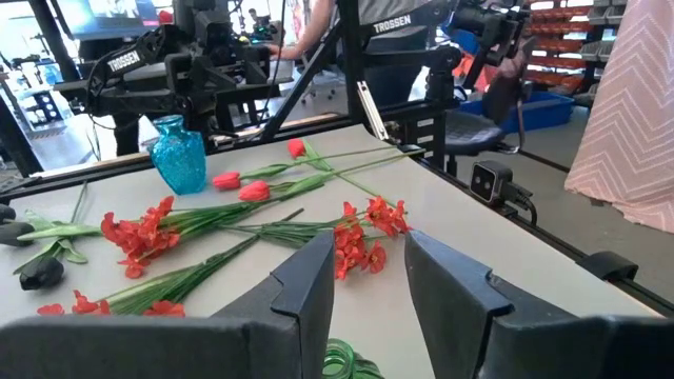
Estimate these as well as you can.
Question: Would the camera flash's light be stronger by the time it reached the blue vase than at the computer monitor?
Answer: yes

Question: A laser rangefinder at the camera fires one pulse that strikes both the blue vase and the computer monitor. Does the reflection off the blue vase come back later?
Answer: no

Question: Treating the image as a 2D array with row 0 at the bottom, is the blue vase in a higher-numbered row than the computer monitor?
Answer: no

